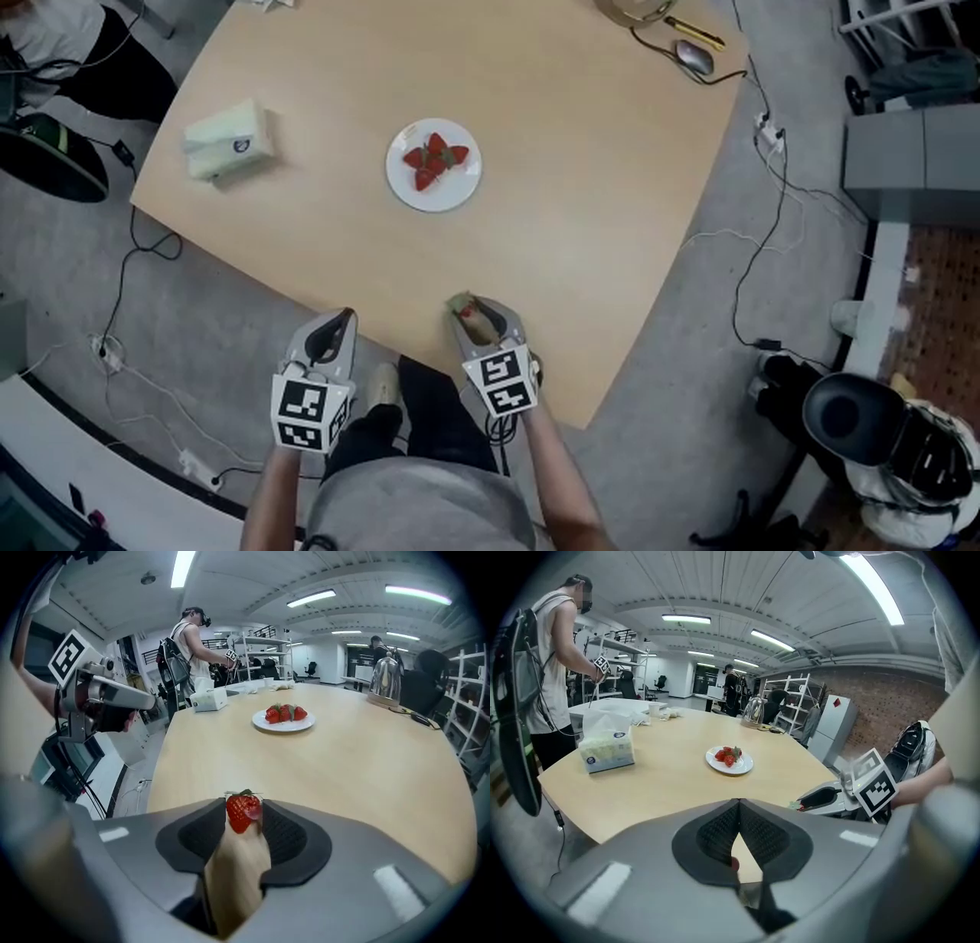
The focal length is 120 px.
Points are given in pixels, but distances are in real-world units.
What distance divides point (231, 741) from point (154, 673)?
714.7cm

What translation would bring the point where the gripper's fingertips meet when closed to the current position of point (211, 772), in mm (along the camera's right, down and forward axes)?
(-43, -8, 60)

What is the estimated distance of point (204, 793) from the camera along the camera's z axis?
13.5cm

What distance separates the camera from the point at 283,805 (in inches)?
3.49

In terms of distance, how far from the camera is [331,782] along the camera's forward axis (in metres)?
0.118

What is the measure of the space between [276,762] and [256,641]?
3.977 meters

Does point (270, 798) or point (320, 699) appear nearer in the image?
point (270, 798)

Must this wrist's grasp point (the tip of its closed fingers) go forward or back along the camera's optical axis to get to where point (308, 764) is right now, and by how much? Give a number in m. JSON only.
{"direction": "forward", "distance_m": 0.043}

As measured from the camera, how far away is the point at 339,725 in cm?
22.1

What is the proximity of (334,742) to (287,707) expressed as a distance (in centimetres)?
14.0

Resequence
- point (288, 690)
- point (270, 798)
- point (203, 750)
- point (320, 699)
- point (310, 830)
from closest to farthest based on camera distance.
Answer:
point (310, 830), point (270, 798), point (203, 750), point (320, 699), point (288, 690)

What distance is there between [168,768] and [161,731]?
3.163 m

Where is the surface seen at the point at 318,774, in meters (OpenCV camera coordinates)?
(0.095, 0.041, 0.132)

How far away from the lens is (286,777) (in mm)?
139

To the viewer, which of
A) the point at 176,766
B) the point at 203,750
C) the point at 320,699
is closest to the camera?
the point at 176,766

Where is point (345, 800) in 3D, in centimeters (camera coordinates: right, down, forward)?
(10.9, 6.3, 9.5)

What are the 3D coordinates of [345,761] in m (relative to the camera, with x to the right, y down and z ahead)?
(0.149, 0.027, 0.139)

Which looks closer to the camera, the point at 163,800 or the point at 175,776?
the point at 163,800

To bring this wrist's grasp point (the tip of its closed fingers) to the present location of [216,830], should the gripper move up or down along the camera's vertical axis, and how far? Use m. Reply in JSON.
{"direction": "down", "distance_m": 0.023}

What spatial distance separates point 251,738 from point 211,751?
0.272 feet

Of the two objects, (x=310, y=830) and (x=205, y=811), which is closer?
(x=310, y=830)

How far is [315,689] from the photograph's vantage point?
58.0 cm

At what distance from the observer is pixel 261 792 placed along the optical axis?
0.415 ft

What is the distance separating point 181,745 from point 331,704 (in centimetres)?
48.7

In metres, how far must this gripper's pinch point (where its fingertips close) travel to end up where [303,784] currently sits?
0.079

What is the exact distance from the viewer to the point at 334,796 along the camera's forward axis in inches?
4.02

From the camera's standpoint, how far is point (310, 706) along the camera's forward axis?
345 millimetres
